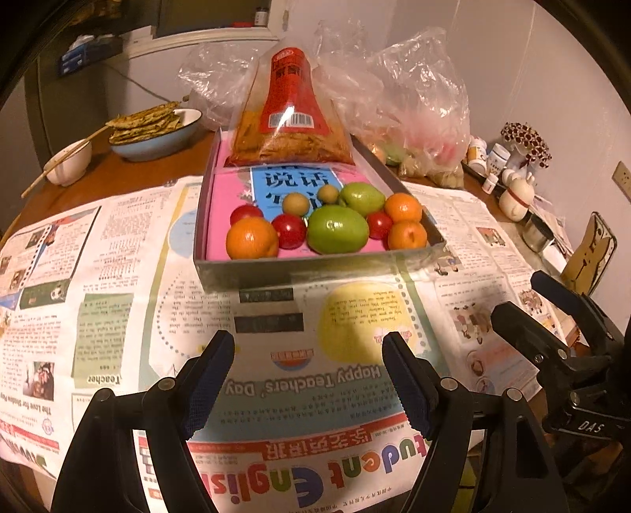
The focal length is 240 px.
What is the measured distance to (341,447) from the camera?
0.127 m

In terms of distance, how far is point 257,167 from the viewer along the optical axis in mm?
300

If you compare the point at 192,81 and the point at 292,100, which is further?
the point at 192,81

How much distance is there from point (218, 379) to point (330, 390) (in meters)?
0.090

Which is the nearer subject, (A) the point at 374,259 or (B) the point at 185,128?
(A) the point at 374,259

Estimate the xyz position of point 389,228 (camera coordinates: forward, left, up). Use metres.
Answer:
(0.229, -0.078, 0.041)

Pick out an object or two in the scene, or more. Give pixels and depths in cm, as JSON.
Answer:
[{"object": "red snack bag", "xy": [294, 115], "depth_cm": 27.2}, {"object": "shallow grey box", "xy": [316, 272], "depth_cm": 19.2}]

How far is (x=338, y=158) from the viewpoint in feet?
1.037

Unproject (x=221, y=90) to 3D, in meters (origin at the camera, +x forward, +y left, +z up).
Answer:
(0.338, 0.165, 0.330)

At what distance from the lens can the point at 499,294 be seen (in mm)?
237

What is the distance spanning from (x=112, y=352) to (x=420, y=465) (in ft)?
0.801

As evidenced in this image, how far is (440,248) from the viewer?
210 mm

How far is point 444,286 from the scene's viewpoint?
23.0 centimetres

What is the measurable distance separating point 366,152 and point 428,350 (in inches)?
11.58

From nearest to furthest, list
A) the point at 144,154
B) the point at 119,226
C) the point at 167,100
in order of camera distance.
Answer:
the point at 119,226
the point at 144,154
the point at 167,100

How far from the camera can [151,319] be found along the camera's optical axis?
0.524 feet

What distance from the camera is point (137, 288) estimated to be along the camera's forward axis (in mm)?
173

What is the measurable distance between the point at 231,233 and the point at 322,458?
0.166 m
